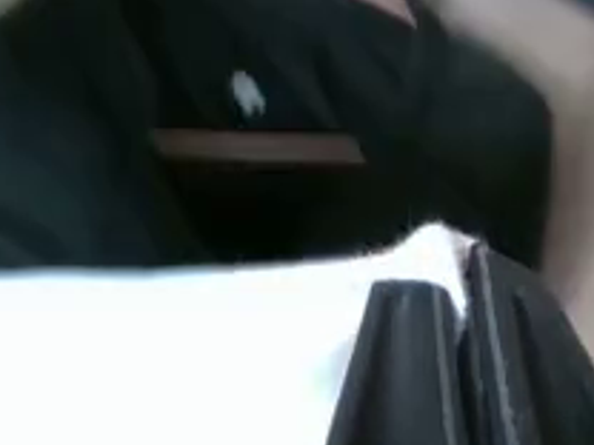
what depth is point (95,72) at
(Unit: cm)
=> 54.6 cm
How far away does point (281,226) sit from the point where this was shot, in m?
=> 0.640 m
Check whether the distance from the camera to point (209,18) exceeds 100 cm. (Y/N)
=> N
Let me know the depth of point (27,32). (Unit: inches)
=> 21.4 in
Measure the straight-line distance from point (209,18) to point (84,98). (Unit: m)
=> 0.094 m
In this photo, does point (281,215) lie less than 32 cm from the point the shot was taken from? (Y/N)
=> N
